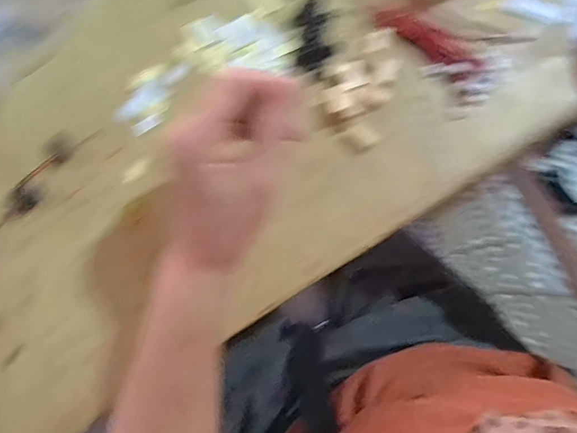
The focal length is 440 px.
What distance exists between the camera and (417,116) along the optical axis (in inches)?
14.57

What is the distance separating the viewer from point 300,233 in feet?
1.11

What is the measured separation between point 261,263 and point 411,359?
196 mm

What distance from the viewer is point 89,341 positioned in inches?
13.58

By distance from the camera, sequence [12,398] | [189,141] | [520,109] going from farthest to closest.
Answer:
[520,109], [12,398], [189,141]

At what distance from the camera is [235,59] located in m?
0.37

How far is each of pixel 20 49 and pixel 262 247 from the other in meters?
0.27

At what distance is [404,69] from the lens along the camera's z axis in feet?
1.21

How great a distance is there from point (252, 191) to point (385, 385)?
0.856 feet

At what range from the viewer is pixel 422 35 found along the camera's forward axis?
381mm

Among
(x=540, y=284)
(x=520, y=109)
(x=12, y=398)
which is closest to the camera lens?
(x=12, y=398)

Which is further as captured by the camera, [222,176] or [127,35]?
[127,35]

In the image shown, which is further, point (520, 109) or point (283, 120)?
point (520, 109)

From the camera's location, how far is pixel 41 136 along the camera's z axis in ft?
1.18

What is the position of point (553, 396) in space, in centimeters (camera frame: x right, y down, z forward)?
(18.7, 12.6, 34.4)

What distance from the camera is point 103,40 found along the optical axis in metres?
0.37

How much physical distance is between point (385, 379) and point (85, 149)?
1.109ft

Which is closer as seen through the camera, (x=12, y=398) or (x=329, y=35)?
(x=12, y=398)

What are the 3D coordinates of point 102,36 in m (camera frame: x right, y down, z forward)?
(-0.171, -0.164, 0.373)

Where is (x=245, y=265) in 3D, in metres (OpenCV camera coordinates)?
(-0.033, 0.033, 0.321)

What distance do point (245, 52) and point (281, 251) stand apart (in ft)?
0.58

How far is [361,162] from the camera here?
36.1cm

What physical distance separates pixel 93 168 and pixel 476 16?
14.24 inches
